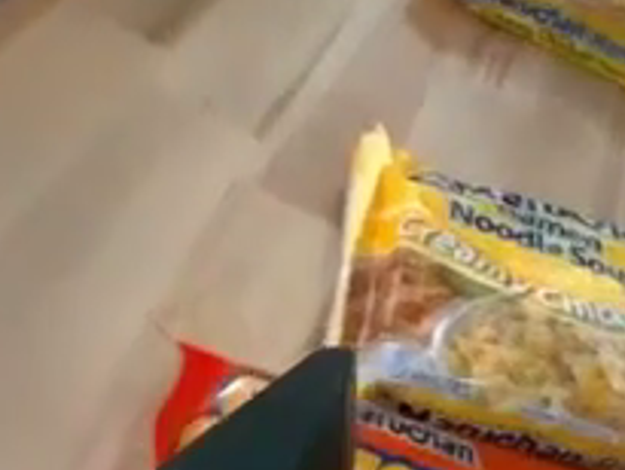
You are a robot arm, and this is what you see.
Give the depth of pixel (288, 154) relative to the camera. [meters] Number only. 0.349
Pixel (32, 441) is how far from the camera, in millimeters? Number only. 248
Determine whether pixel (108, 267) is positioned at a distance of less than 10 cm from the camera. no
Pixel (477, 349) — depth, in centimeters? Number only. 26.3
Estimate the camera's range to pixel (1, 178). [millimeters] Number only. 302
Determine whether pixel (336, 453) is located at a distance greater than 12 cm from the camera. no
